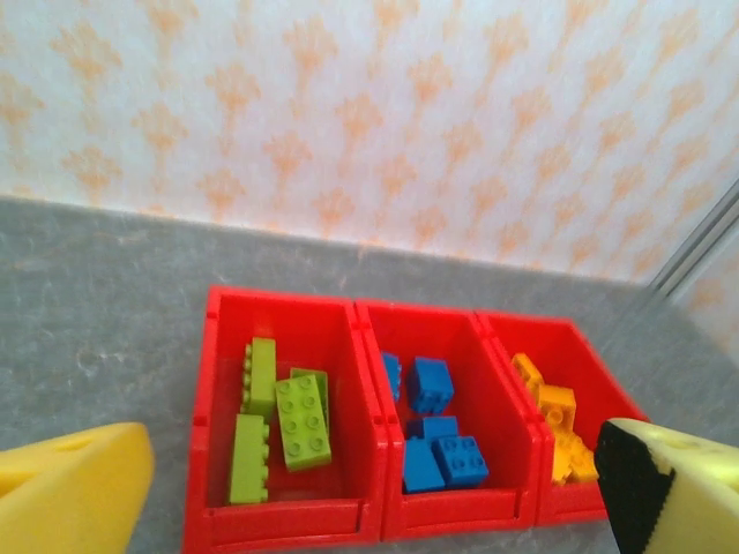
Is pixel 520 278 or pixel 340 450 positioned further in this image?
pixel 520 278

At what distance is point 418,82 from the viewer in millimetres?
526

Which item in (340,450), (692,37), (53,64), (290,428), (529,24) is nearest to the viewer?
(290,428)

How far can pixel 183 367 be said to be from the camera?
38.3 centimetres

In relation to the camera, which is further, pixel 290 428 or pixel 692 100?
pixel 692 100

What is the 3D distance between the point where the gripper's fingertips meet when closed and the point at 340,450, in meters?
0.28

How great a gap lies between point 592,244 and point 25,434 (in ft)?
2.50

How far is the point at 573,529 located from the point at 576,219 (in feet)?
1.55

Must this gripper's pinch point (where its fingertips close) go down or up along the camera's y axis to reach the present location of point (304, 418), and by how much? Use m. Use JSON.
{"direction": "down", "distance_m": 0.067}

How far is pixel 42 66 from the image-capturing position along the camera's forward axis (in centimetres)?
44.4

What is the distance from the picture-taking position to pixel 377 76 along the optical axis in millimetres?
514

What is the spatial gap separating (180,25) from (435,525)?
0.50m

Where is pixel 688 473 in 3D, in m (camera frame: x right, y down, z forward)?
(0.048, 0.029, 0.067)

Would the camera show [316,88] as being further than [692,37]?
No

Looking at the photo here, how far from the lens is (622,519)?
0.08m

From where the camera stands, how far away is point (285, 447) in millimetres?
316

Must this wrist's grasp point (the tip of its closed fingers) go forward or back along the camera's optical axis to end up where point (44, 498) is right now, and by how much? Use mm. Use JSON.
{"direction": "back", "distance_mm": 26}

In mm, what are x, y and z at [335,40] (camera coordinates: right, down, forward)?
(-30, -254, 482)

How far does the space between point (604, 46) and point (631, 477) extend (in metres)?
0.61

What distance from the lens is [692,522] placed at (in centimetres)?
6.6

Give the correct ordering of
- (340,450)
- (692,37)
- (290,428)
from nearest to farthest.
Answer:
(290,428) < (340,450) < (692,37)

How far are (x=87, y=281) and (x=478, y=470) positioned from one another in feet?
1.27

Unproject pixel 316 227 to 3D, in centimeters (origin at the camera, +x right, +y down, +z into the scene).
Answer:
(-6.4, -6.8, 61.9)

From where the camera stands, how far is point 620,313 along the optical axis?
67.9cm

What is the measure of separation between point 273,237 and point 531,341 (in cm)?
32.8

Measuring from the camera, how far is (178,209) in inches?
22.15

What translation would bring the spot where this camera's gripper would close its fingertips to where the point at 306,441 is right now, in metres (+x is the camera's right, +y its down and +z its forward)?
(-0.041, 0.080, 0.225)
